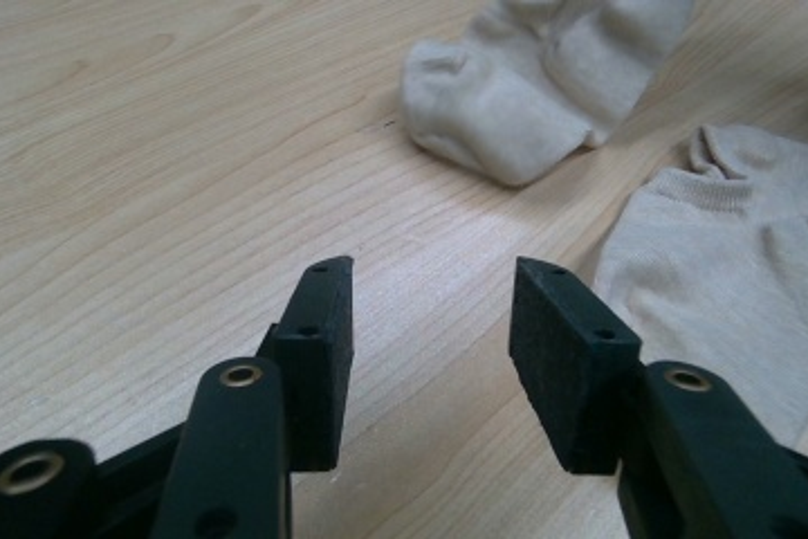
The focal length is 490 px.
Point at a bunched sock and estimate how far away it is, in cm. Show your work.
Location: (537, 77)
Edges: (400, 93), (640, 93)
Span in pixels = 640 - 400 = 240 px
Physical span ≈ 9.4 cm
Depth = focal length × physical span / span in pixels = 490 × 9.4 / 240 = 19.2 cm
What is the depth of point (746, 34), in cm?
27.6
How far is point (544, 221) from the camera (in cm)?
18.9
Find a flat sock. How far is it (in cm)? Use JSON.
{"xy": [748, 279], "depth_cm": 17.4}
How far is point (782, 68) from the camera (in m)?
0.260
